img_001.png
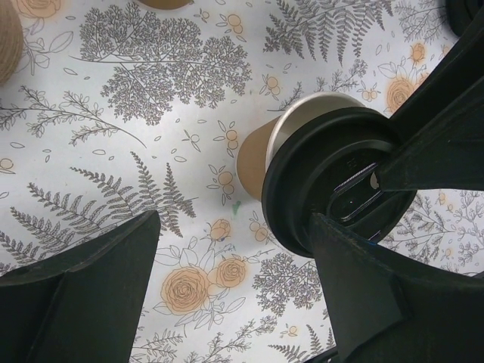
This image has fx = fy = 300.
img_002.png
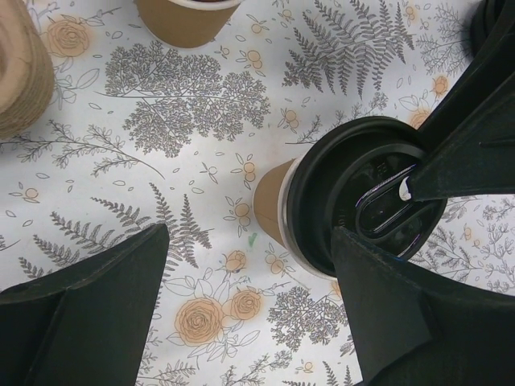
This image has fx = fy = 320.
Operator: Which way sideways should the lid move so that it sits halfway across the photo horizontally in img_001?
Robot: left
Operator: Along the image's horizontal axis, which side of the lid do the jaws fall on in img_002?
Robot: left
